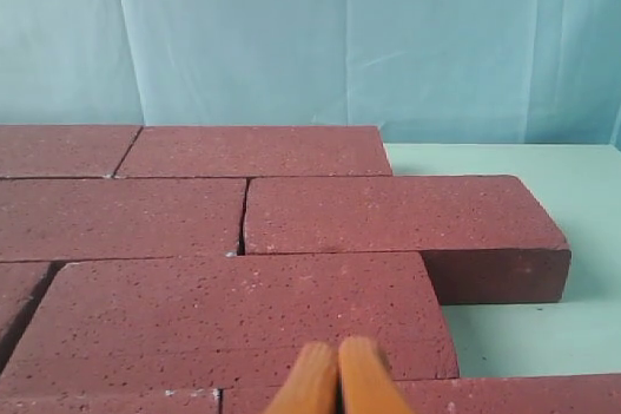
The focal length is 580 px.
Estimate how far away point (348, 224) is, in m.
0.426
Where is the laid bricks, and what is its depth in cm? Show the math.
Position in the image: (250, 315)
Endpoints: (25, 331), (441, 312)
Apparent span = √((441 - 25)² + (331 - 312)²) = 416 px
True span ≈ 23.4 cm
Distance = focal length · true span / apparent span = 580 · 23.4 / 416 = 32.6 cm
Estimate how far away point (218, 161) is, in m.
0.512
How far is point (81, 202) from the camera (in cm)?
44.3
